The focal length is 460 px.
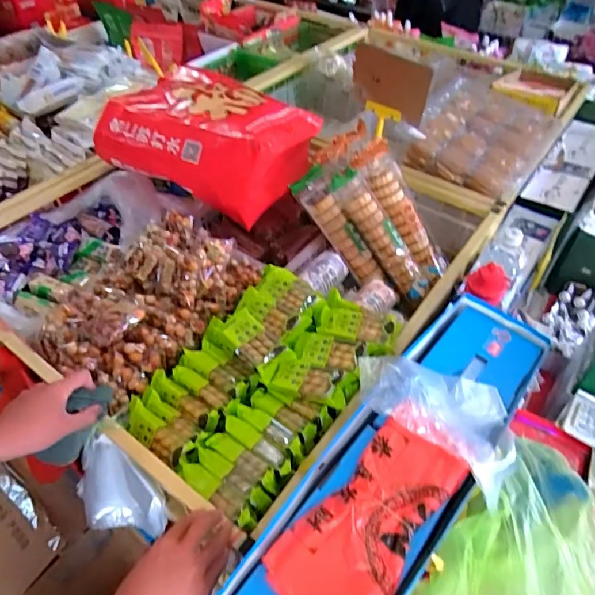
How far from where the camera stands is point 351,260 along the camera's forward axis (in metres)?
0.98

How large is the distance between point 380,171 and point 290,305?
416mm

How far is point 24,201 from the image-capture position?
3.416 feet

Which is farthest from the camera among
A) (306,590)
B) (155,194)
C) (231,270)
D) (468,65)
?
(468,65)

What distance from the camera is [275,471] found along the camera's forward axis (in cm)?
61.2

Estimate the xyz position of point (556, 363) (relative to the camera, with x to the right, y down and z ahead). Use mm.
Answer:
(853, 219, 1510)

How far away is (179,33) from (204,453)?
1.61 meters

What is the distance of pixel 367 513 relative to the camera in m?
0.49

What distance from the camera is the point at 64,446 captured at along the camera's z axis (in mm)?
594

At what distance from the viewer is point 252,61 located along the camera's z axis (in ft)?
5.67

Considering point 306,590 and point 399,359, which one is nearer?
point 306,590

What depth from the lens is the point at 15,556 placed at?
89.9cm

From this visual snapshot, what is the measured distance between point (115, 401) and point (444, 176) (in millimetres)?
856

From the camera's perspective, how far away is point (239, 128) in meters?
0.88

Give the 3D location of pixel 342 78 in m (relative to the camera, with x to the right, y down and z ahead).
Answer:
(0.154, -0.748, 1.564)

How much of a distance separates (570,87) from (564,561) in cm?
136.9

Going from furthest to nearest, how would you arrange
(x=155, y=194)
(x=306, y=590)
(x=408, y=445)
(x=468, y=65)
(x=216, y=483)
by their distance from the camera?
(x=468, y=65), (x=155, y=194), (x=216, y=483), (x=408, y=445), (x=306, y=590)

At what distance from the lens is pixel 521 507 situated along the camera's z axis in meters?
0.55

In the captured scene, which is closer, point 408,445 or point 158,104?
point 408,445

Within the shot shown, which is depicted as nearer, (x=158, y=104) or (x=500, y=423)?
(x=500, y=423)

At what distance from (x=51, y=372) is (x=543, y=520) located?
2.348 feet

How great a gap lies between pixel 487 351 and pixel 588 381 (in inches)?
28.14

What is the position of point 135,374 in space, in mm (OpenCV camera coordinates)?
(-262, 124, 740)
